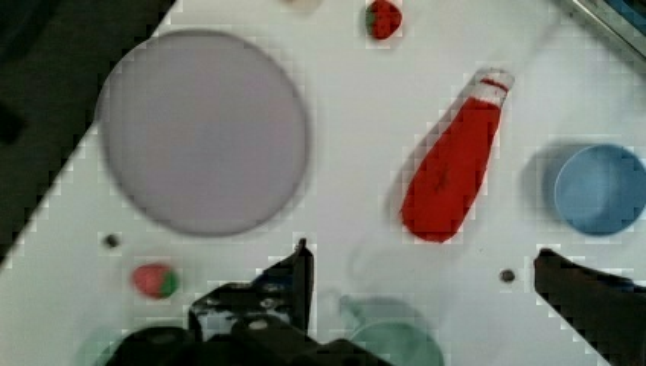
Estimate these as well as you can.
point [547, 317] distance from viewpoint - 541 mm
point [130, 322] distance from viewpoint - 528 mm
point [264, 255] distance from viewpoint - 533 mm
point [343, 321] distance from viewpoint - 529 mm
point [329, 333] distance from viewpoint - 528 mm
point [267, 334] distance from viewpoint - 96 mm
